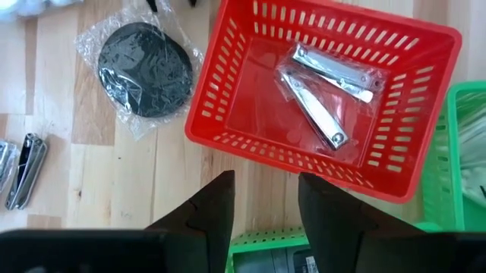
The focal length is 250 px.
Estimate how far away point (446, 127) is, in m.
0.151
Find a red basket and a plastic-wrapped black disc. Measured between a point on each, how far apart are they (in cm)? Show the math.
Red basket: at (411, 46), depth ≈ 16.9 cm
Plastic-wrapped black disc: at (144, 61), depth ≈ 22.9 cm
Difference across the image ≈ 20.9 cm
Depth difference = 22.9 - 16.9 = 6.0 cm
Straight-line distance = √(difference across the image² + depth difference²) = √(20.9² + 6.0²) = 21.7 cm
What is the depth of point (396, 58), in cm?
18.5
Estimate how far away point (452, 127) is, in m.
0.148
